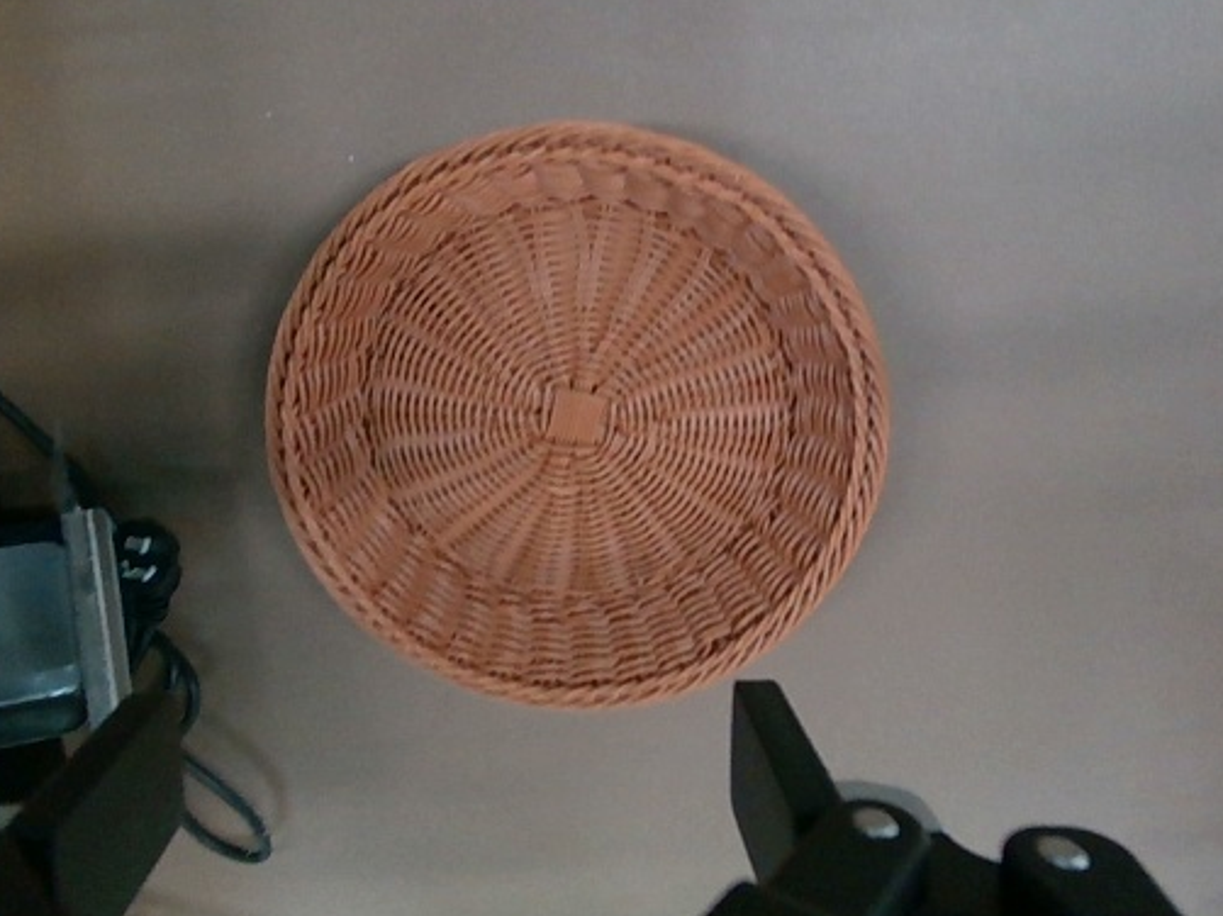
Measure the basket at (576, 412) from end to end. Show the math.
Actual size ≈ 28.9 cm
Edges: (266, 414), (885, 414)
Apparent size = 885 - 266 = 619 px
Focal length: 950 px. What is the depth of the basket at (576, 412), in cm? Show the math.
Distance = focal length * actual size / apparent size = 950 * 28.9 / 619 = 44.4 cm
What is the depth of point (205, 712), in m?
0.556
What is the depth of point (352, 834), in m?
0.580
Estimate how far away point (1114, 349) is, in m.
0.487
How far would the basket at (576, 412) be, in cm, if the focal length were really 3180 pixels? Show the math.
Distance = focal length * actual size / apparent size = 3180 * 28.9 / 619 = 148.5 cm
